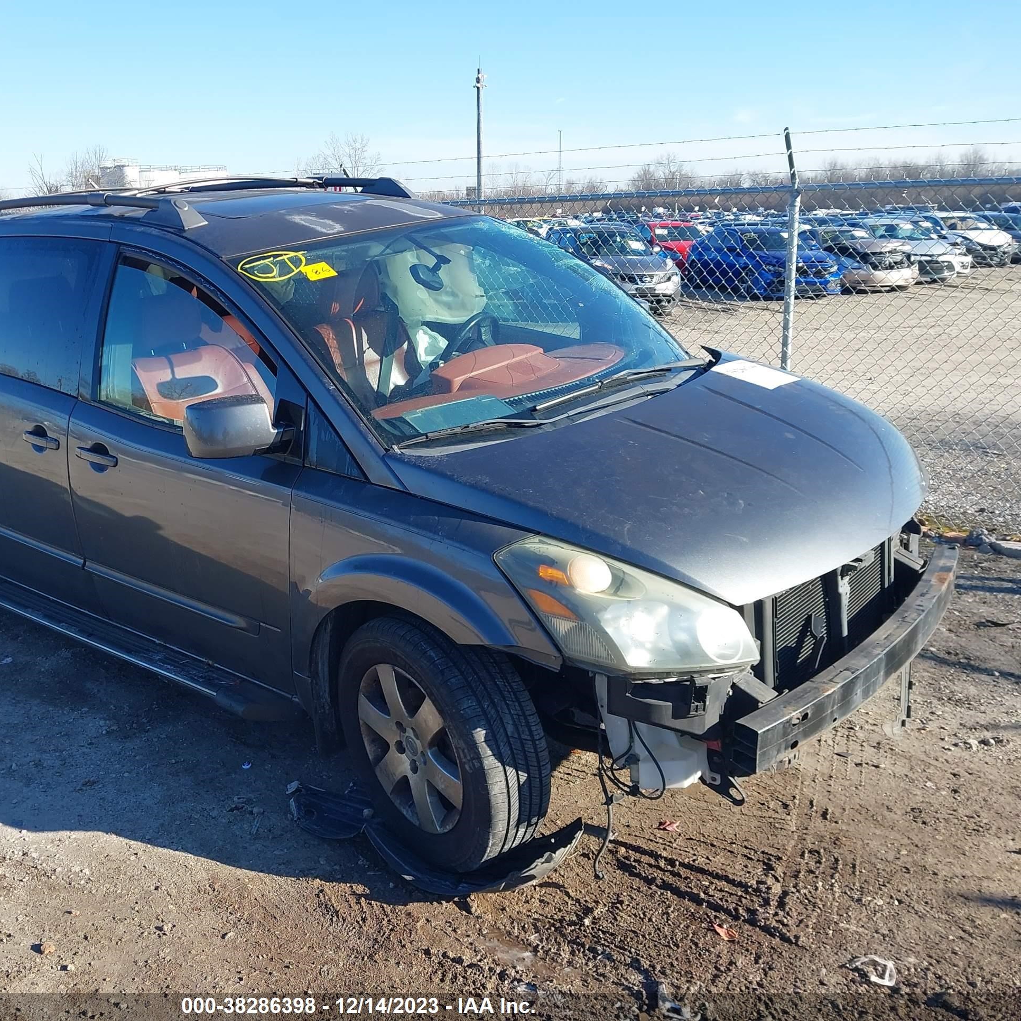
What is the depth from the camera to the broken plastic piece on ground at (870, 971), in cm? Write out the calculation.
Edge pixels: (847, 963), (896, 981)
Real size across the view ~ 13.7 cm
Size in pixels = sqrt((896 - 847)**2 + (981 - 963)**2) = 52 px
Focal length ~ 1090 px
Depth = focal length * real size / size in pixels = 1090 * 13.7 / 52 = 287.2 cm
